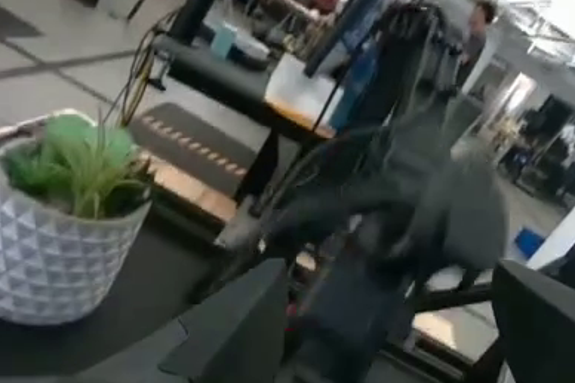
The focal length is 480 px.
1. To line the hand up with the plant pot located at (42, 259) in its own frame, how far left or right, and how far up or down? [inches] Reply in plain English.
In the gripper frame, pointing the fingers straight at the plant pot located at (42, 259) calls for a shift of 10.3 inches to the left and 5.0 inches down.
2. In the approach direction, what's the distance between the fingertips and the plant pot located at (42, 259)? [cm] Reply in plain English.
The forward distance from the fingertips along the gripper's axis to the plant pot located at (42, 259) is 25.1 centimetres.
